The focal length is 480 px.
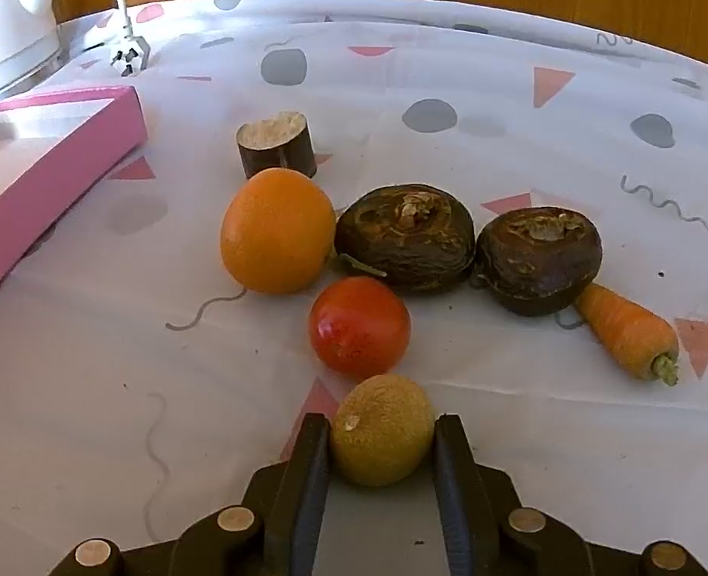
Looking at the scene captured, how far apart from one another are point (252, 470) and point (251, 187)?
3.31 inches

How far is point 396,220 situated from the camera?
0.497 feet

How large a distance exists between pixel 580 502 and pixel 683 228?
150 mm

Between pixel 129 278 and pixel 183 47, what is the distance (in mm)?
296

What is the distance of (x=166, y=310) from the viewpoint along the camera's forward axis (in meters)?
0.154

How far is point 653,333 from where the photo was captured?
12.2 cm

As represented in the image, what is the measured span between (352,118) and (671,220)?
6.78 inches

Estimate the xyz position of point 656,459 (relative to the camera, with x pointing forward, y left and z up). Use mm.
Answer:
(110, -86, -49)

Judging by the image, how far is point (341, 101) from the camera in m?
0.261

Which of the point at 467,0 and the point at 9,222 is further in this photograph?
the point at 467,0

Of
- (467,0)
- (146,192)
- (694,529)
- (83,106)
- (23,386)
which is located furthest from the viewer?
(467,0)

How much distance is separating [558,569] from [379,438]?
52 mm

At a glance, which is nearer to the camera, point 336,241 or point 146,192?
point 336,241

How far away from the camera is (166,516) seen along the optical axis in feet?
0.341

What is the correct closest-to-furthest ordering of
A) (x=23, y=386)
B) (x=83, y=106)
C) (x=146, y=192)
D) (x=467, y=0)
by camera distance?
(x=23, y=386) → (x=146, y=192) → (x=83, y=106) → (x=467, y=0)

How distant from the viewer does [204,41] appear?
1.218ft

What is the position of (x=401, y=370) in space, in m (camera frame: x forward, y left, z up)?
(0.137, -0.014, -0.024)

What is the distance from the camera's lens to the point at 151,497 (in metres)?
0.108

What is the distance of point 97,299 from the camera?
0.514 feet

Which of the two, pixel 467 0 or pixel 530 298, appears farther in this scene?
pixel 467 0

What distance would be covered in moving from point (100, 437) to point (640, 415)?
15.9cm

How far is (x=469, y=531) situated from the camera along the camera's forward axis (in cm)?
7.2

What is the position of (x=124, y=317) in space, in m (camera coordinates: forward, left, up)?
(0.151, 0.079, -0.010)
